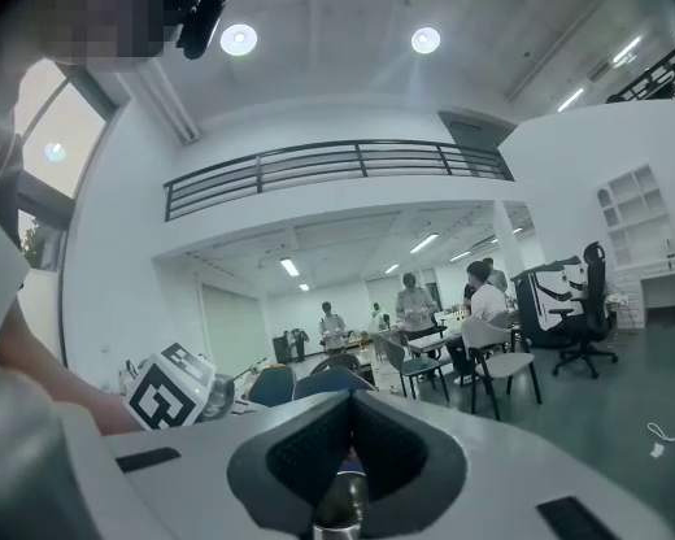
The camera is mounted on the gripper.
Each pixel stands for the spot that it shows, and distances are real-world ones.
### Measure how far the spot at 473,344 and the spot at 448,152 are from each other. A rough figure will do. Say it as you would aloud.
three hundred sixty-six centimetres

### How much farther into the scene does the spot at 380,290 lie than the spot at 294,243? A rough figure will do. Say it as you would aloud.
three hundred seventy-nine centimetres

### distance from the spot at 242,316 to the spot at 294,243? A rough figure will do. Say it as you would aloud.
two hundred ninety-nine centimetres

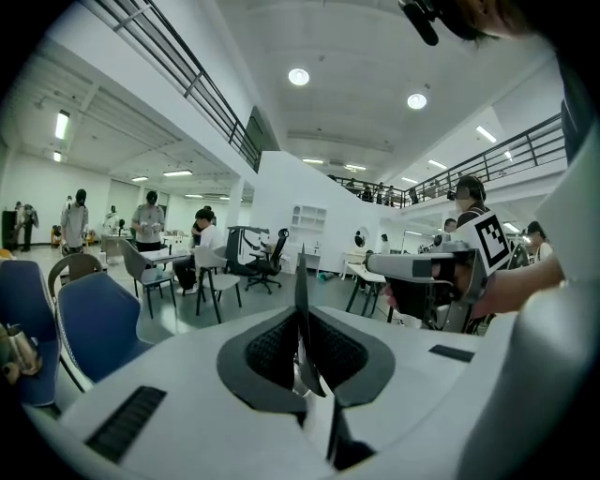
### Measure how far the spot at 301,115 and the spot at 264,244 are from each other. A rough figure will do. Say it as you would aloud.
five hundred fifty-six centimetres

### How much farther into the scene does the spot at 301,115 lie than the spot at 264,244? A rough figure will do. Say it as you would aloud.
one hundred centimetres

### distance from the spot at 342,240 to the spot at 284,288? A rough figure will do. Say it as you would aloud.
two hundred thirty-seven centimetres

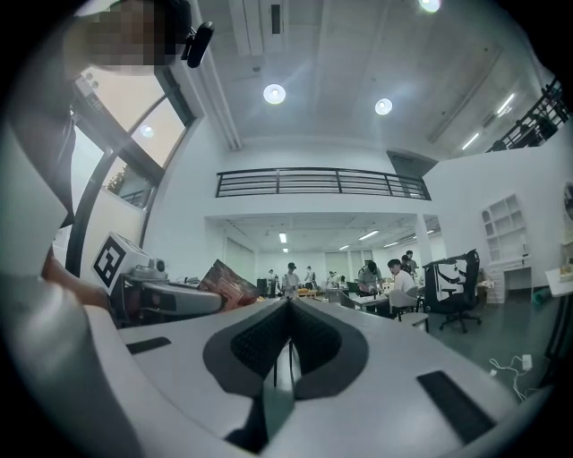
### Measure how far the spot at 251,138 and the spot at 180,224 are from each other. A rough figure will do. Say it as you would aloud.
three hundred forty-one centimetres

### How much farther into the scene does the spot at 251,138 lie than the spot at 180,224? A rough figure will do. Say it as you would aloud.
one hundred sixty-five centimetres

### distance from the spot at 300,105 to the spot at 326,117? A rough figure will do. Say it as you would aloud.
eighty-eight centimetres

